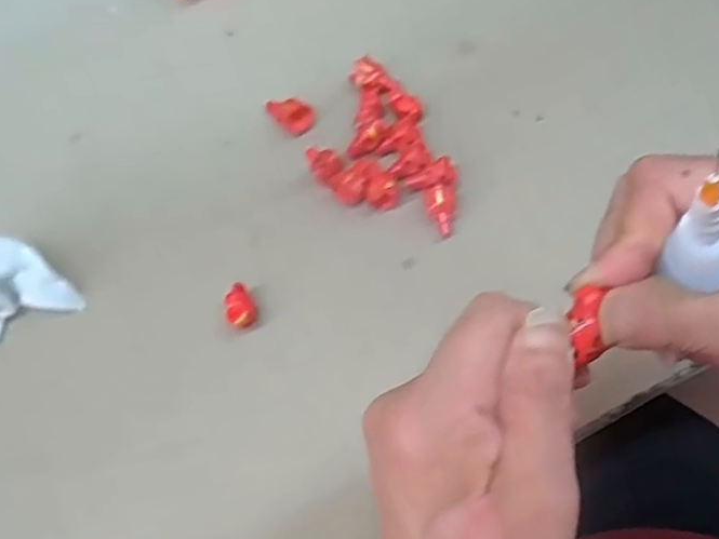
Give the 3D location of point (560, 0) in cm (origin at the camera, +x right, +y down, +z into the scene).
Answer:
(12.1, -16.0, 39.5)

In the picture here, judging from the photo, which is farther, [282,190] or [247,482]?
[282,190]

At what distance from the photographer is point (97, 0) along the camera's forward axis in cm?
46.0

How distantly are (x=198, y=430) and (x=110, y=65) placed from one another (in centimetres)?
22.0

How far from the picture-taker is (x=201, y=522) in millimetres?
327

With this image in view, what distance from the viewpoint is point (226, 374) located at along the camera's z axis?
34.9cm

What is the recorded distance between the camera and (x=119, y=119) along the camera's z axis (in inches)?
16.13

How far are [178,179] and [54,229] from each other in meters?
0.065

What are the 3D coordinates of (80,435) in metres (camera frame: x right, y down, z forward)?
(-0.129, 0.082, 0.355)

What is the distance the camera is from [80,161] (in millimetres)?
402

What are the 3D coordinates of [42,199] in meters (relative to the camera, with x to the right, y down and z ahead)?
(-0.156, -0.034, 0.395)

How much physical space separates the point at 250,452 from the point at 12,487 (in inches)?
4.30

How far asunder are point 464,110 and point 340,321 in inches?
5.29

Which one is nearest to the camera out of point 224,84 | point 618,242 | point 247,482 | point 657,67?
point 618,242

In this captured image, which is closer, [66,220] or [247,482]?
[247,482]

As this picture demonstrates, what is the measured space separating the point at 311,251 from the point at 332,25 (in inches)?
5.81

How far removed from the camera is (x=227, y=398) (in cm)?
34.6

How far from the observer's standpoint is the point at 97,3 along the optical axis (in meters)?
0.458

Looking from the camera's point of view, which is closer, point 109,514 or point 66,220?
point 109,514

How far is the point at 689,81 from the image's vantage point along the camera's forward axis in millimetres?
357

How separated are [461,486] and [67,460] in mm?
242

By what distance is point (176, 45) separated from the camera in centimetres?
42.9

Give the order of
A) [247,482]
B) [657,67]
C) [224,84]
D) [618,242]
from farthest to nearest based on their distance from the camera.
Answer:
1. [224,84]
2. [657,67]
3. [247,482]
4. [618,242]
